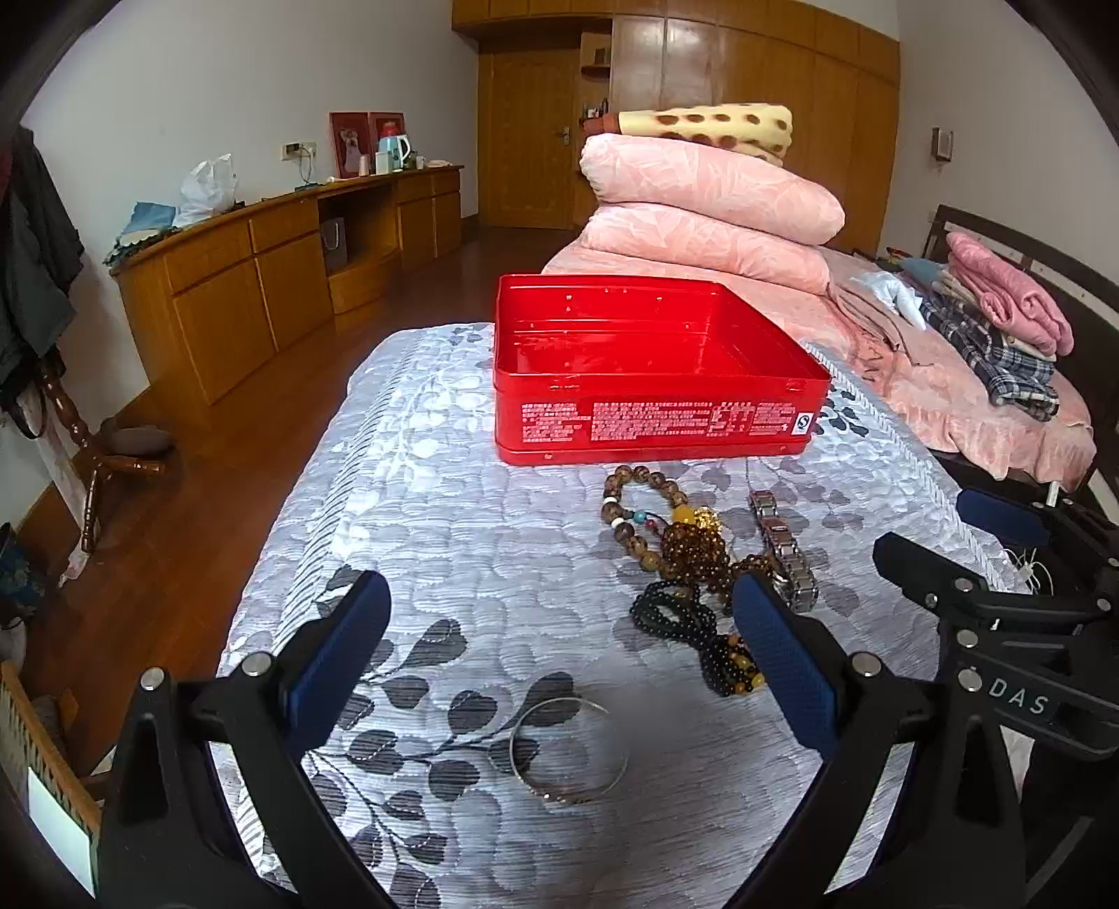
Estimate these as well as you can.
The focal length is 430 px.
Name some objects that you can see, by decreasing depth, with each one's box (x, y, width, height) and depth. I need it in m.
- wooden cabinet: [433, 193, 29, 64], 2.383 m
- wooden cabinet: [398, 198, 38, 73], 2.040 m
- wooden cabinet: [256, 229, 76, 121], 1.321 m
- wooden cabinet: [248, 198, 71, 55], 1.148 m
- wooden cabinet: [173, 261, 102, 143], 1.052 m
- folded pink blanket: [578, 203, 251, 92], 0.882 m
- folded pink blanket: [581, 134, 264, 111], 0.770 m
- black bead necklace: [630, 581, 134, 115], 0.200 m

